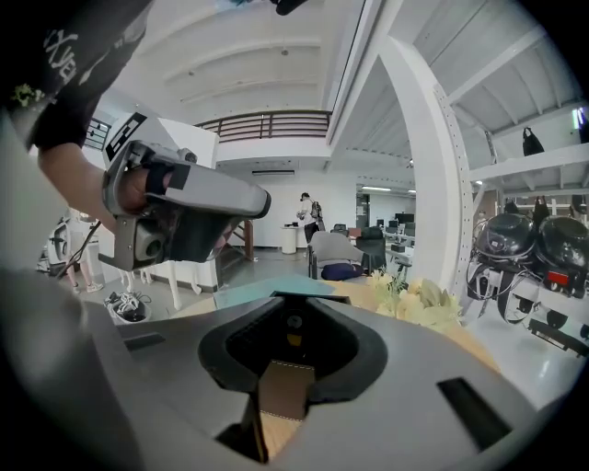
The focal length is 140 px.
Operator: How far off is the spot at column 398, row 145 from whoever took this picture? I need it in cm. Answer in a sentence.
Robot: The distance from the camera to the spot at column 398, row 145 is 230.5 cm.
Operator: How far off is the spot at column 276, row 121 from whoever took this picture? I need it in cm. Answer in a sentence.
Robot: The distance from the camera to the spot at column 276, row 121 is 289.1 cm.
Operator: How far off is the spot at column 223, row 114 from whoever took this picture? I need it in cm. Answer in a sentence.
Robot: The distance from the camera to the spot at column 223, row 114 is 452.5 cm.
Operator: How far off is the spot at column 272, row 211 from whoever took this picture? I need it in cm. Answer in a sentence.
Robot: The distance from the camera to the spot at column 272, row 211 is 417.9 cm.
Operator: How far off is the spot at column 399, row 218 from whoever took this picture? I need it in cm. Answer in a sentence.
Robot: The distance from the camera to the spot at column 399, row 218 is 488.8 cm.
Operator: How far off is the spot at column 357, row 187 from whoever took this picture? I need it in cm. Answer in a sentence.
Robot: The distance from the camera to the spot at column 357, row 187 is 451.0 cm.
